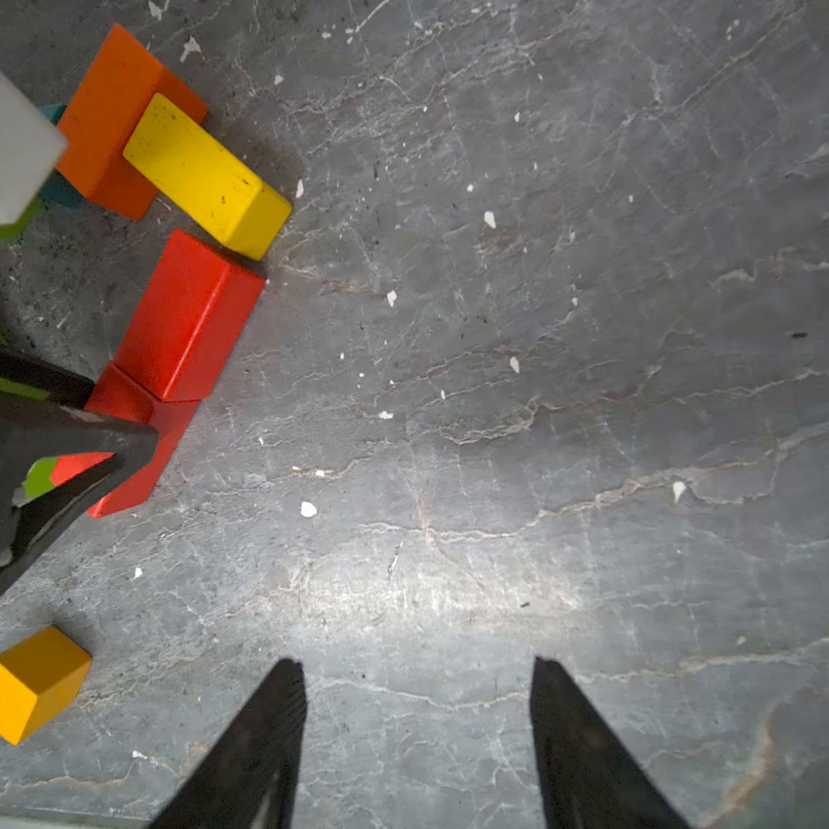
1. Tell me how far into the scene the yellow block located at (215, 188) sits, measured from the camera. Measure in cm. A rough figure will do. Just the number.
18
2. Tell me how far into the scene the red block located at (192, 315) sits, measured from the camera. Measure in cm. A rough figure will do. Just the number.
19
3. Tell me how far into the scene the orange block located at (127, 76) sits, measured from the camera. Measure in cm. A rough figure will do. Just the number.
18
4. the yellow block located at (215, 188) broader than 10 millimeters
yep
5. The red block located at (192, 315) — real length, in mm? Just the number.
59
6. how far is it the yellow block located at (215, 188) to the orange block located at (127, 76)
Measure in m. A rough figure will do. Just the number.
0.06
